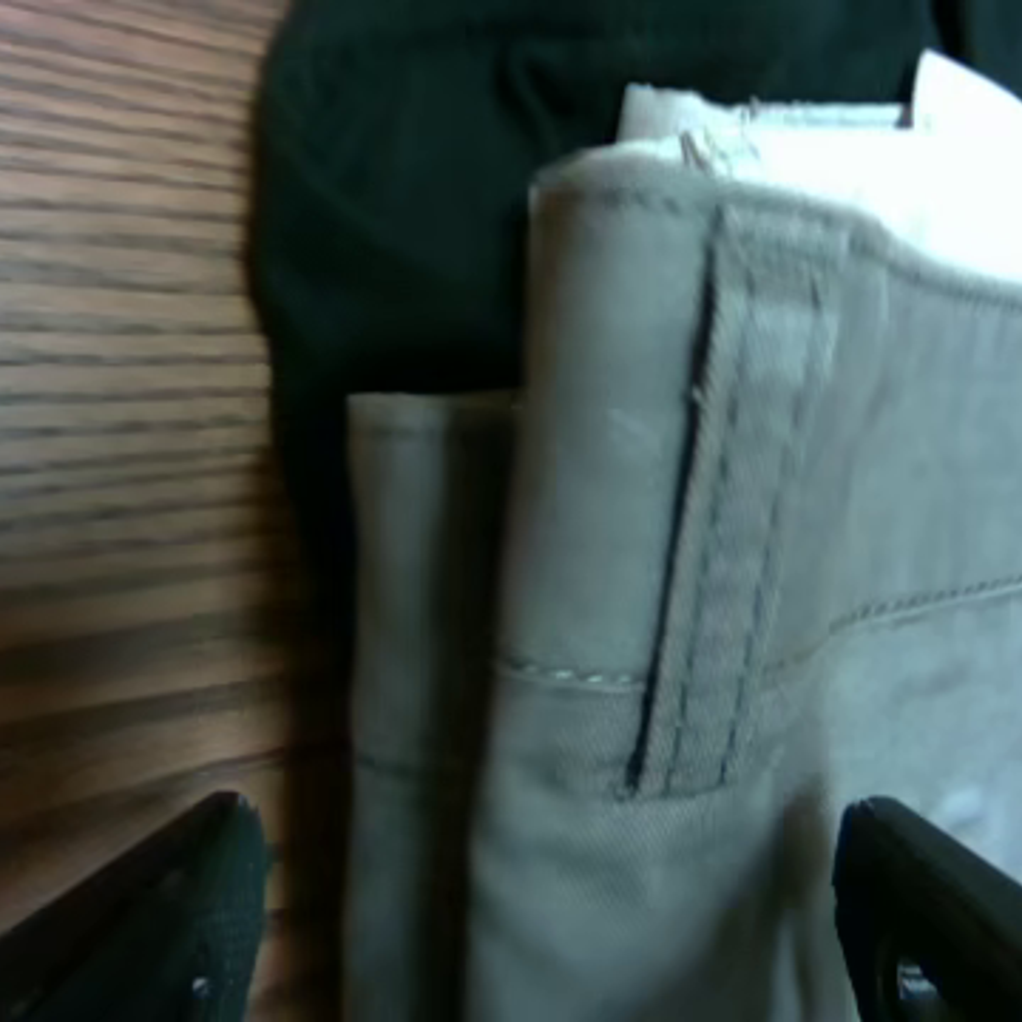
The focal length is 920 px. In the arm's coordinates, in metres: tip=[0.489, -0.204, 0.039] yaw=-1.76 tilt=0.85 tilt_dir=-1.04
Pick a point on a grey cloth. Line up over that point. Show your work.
Grey cloth: pixel (958, 535)
Spot straight below the gripper: (546, 845)
Error right in the picture: about 0.060 m
Error up in the picture: about 0.034 m
Picture right, in the arm's axes = (cos(yaw), sin(yaw)) = (cos(-1.76), sin(-1.76)) = (-0.188, -0.982)
Picture up, in the arm's axes = (-sin(yaw), cos(yaw)) = (0.982, -0.188)
Move = error right * picture right + error up * picture up = 0.060 * (-0.188, -0.982) + 0.034 * (0.982, -0.188) = (0.022, -0.065) m
Goal = tip + move = (0.489, -0.204) + (0.022, -0.065) = (0.511, -0.269) m
Distance to move = sqrt(0.022^2 + (-0.065)^2) = 0.069 m
Lined up already (within 0.02 m)? 0.069 >= 0.02, so no
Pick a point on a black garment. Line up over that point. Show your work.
Black garment: pixel (432, 95)
Spot straight below the gripper: (546, 845)
Error right in the picture: about 0.006 m (as if seen from straight overhead; perspective puts the point's pixel left of the landing spot)
Error up in the picture: about 0.098 m
Picture right, in the arm's axes = (cos(yaw), sin(yaw)) = (cos(-1.76), sin(-1.76)) = (-0.188, -0.982)
Picture up, in the arm's axes = (-sin(yaw), cos(yaw)) = (0.982, -0.188)
Move = error right * picture right + error up * picture up = 0.006 * (-0.188, -0.982) + 0.098 * (0.982, -0.188) = (0.095, -0.024) m
Goal = tip + move = (0.489, -0.204) + (0.095, -0.024) = (0.584, -0.228) m
Distance to move = sqrt(0.095^2 + (-0.024)^2) = 0.098 m
Lined up already (within 0.02 m)? 0.098 >= 0.02, so no
